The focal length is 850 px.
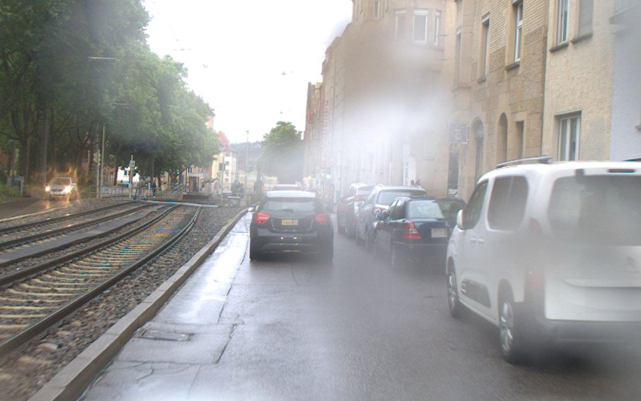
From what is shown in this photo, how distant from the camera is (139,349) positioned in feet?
25.7

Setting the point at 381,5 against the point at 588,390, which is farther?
the point at 381,5

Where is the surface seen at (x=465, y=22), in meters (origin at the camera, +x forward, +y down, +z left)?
(30.88, -6.14, -5.26)

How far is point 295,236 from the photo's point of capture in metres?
17.1

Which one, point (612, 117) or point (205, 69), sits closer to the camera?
point (612, 117)

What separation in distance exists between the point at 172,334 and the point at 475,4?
959 inches

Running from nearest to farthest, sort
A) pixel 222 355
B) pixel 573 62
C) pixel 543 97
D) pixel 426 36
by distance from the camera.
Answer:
1. pixel 222 355
2. pixel 573 62
3. pixel 543 97
4. pixel 426 36

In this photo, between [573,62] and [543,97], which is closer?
[573,62]

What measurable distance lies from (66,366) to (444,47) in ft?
141

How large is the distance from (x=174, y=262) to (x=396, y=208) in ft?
15.0

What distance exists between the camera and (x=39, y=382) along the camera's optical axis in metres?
6.10

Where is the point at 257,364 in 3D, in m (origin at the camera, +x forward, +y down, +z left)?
(7.31, 1.33, 0.54)

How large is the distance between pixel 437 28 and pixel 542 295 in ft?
137

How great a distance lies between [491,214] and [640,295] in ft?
6.57

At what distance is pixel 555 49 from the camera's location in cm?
2148

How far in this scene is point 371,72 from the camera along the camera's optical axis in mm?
59832

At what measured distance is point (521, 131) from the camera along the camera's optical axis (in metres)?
24.7

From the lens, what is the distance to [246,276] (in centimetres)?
1482

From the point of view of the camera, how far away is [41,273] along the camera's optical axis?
1373 cm

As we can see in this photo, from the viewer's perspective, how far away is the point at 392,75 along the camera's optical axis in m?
47.9

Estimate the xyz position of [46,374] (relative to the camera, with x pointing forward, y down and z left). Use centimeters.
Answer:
(651, 127, 210)

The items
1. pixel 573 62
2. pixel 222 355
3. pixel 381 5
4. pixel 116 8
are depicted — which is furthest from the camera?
pixel 381 5

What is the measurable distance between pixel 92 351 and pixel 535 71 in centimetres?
1826
